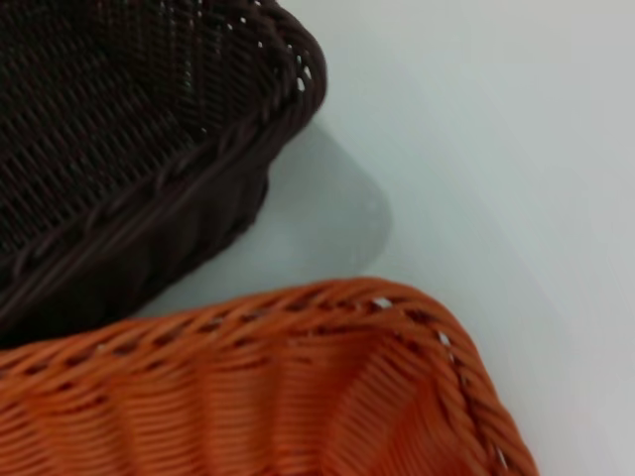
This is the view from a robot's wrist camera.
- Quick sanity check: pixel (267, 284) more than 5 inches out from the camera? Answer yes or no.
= Yes
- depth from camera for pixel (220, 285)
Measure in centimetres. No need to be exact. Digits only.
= 28
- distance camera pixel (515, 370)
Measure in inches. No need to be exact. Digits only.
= 11
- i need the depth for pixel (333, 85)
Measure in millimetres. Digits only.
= 337
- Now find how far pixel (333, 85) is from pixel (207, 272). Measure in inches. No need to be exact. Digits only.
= 5
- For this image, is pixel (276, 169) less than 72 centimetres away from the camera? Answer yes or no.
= Yes
